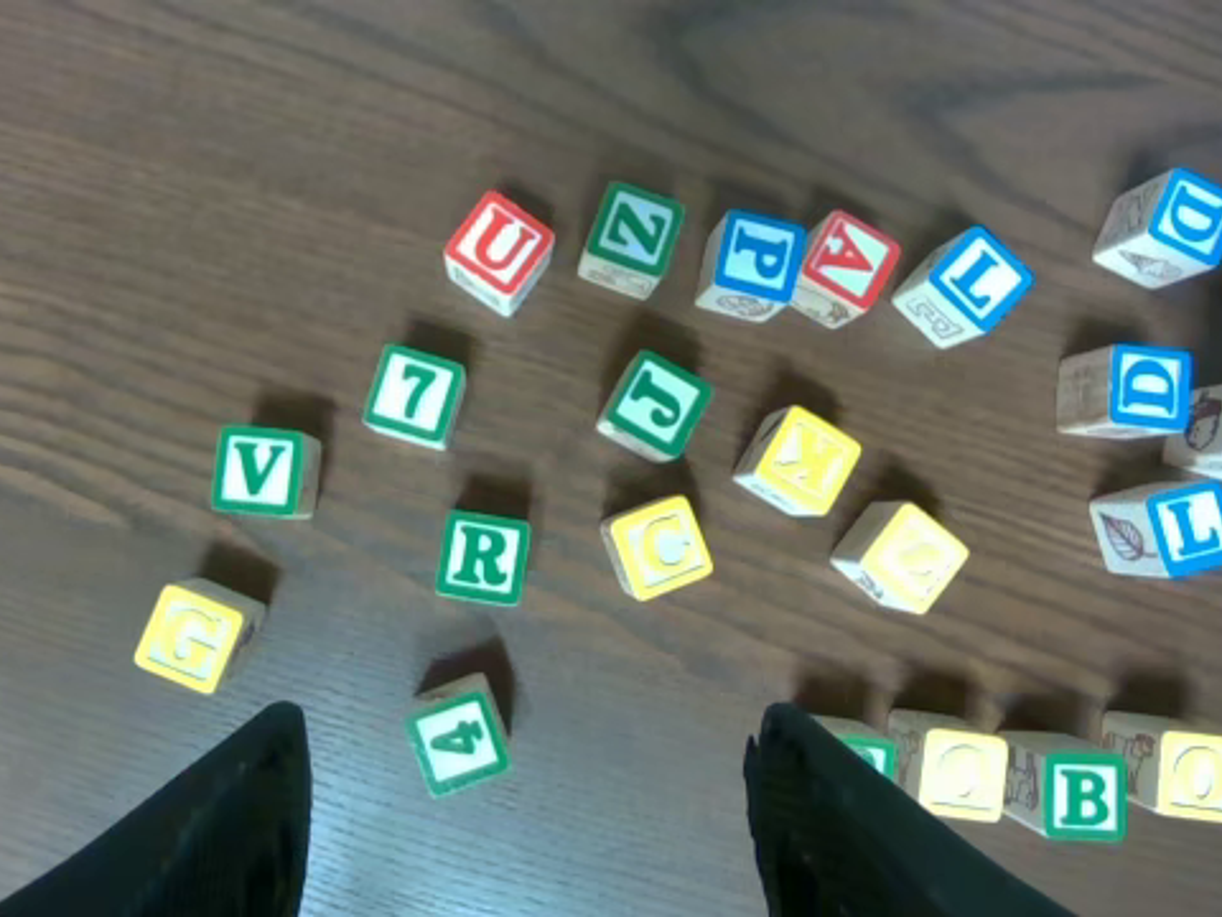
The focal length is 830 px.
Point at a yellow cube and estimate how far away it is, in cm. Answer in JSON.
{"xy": [655, 538], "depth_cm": 29.2}
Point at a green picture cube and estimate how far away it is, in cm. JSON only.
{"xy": [479, 561], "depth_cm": 28.9}
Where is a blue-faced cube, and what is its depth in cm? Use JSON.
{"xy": [1174, 217], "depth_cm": 30.6}
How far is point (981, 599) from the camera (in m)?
0.324
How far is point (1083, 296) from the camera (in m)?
0.335
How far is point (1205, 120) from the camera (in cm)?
34.2
